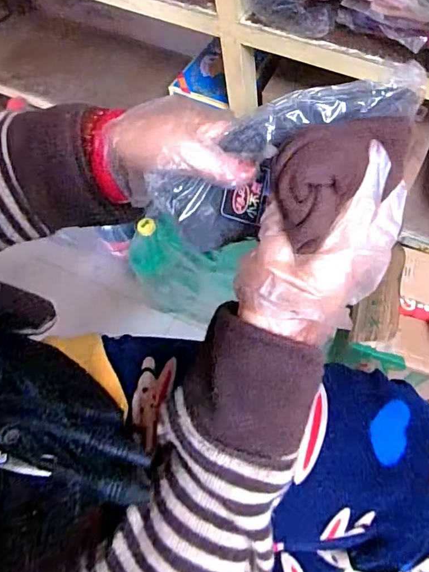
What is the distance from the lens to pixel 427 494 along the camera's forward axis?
1.277 ft

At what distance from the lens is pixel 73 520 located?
13.03 inches

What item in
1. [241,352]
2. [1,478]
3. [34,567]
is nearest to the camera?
[241,352]

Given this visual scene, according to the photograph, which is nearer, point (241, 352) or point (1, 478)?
point (241, 352)

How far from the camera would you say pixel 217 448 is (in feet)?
0.87

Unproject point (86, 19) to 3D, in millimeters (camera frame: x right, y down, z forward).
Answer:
(-330, -683, 1044)

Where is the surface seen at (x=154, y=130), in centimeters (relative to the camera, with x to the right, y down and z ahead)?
(-3.9, -10.6, 28.5)

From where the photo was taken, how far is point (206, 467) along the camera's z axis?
264mm

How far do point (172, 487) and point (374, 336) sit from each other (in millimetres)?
461

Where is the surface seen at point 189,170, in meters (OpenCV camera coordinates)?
(-0.015, -0.079, 0.284)

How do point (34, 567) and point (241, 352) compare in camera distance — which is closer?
point (241, 352)

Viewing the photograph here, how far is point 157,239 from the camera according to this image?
0.84 metres

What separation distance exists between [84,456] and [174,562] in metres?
0.12

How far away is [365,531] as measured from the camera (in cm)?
39.6

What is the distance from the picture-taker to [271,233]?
0.27m

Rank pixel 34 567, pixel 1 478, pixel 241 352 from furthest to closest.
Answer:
1. pixel 1 478
2. pixel 34 567
3. pixel 241 352

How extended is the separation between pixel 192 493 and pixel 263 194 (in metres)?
0.17

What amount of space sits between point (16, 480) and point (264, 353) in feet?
0.58

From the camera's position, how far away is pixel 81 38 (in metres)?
1.07

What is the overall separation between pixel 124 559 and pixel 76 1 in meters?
1.16

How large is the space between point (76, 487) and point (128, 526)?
6.8 cm

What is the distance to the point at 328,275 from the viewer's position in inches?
10.27
